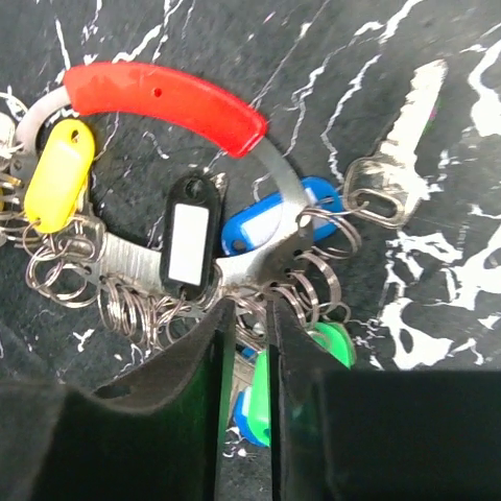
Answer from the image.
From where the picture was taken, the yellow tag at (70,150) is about 0.18 metres away.
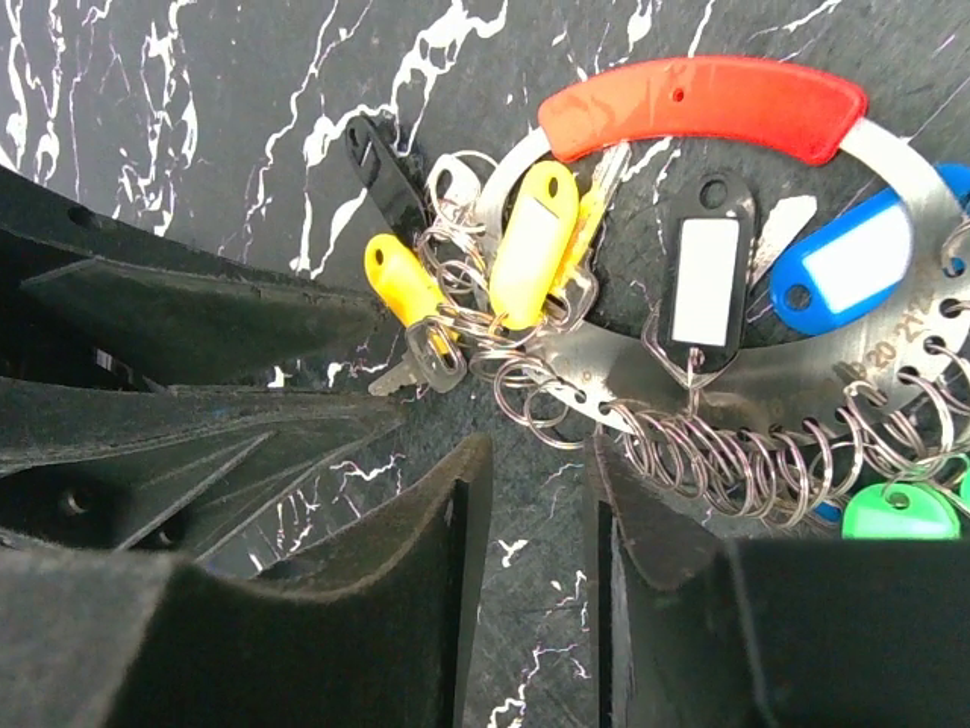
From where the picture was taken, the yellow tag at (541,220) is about 0.18 metres away.
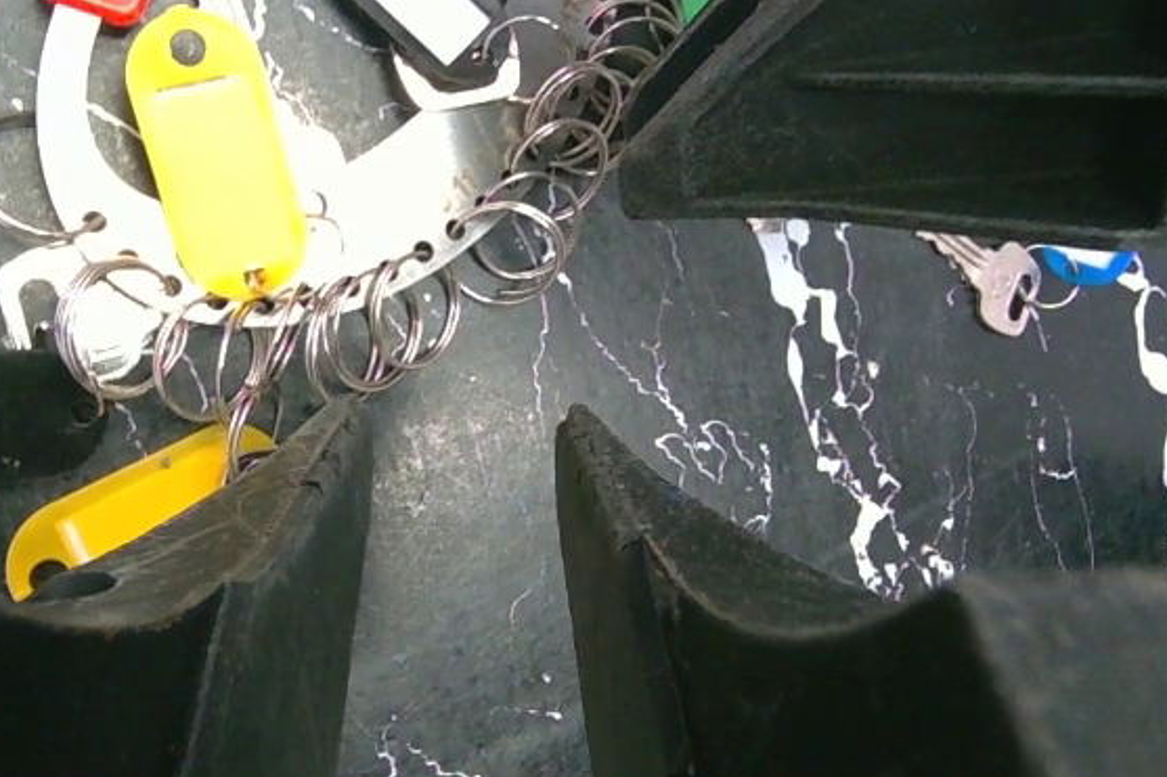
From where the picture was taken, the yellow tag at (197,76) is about 0.15 metres away.
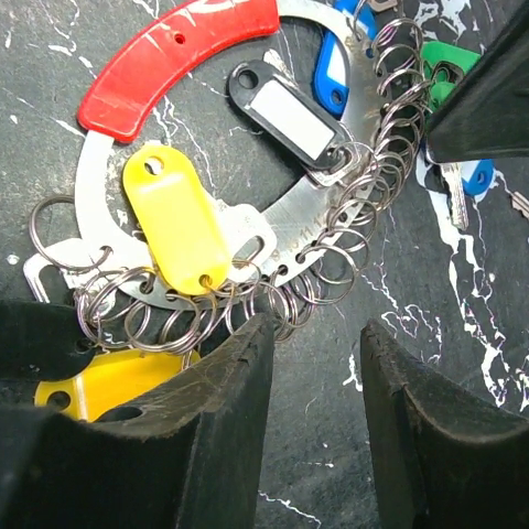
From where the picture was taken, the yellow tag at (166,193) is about 0.15 metres away.
